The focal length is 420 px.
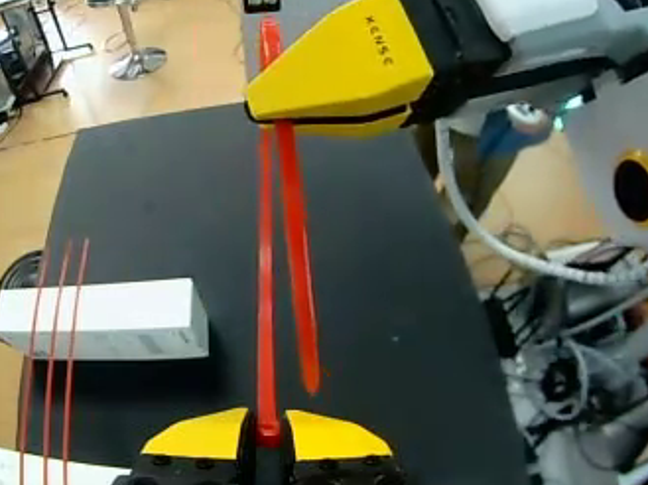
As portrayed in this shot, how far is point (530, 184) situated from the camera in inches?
73.29

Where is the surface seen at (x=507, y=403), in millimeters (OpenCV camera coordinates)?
(257, 219, 507)

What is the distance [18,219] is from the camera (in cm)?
157.1

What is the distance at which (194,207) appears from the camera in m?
0.666

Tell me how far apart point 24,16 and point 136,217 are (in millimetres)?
2678

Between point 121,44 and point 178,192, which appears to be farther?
point 121,44

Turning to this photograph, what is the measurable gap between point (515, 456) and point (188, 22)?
3.118m

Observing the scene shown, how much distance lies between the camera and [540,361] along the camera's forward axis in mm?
1158

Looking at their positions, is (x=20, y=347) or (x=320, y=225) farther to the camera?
(x=320, y=225)

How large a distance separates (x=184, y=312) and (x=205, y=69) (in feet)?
7.149

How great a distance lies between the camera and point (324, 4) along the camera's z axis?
61.42 inches

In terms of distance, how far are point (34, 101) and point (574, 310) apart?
9.804 feet

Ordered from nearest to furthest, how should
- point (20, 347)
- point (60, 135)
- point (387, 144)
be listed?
point (20, 347) < point (387, 144) < point (60, 135)

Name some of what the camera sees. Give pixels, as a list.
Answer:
- thin red strap (264, 259)

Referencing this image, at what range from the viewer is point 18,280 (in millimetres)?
928

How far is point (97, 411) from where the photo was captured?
0.464 metres

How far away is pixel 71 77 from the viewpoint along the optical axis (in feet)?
7.367

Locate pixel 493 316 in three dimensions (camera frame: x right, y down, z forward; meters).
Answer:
(0.583, 0.251, 1.332)
